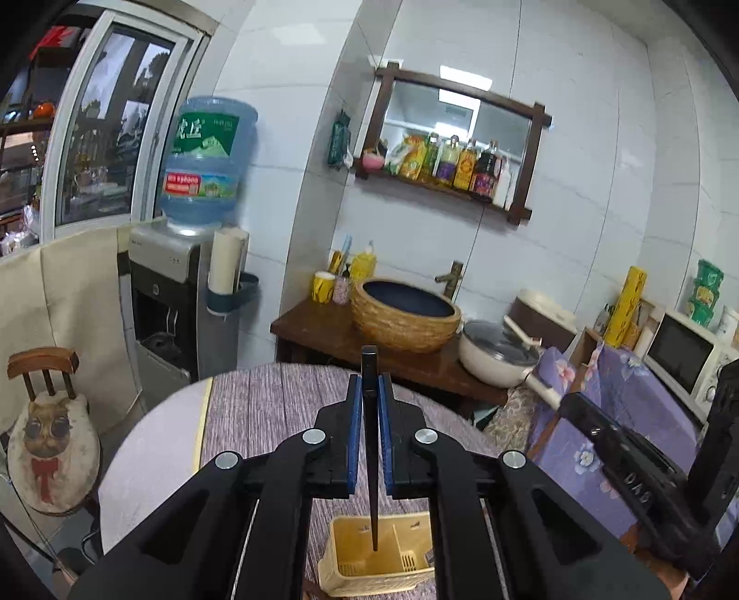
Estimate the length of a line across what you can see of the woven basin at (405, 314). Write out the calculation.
Real size ~ 36.2 cm
Edge pixels: (349, 300), (454, 335)
Size in the image = sqrt((454 - 349)**2 + (335 - 300)**2) = 111 px
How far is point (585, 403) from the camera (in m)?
0.136
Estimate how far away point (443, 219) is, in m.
1.108
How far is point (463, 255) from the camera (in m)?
1.135
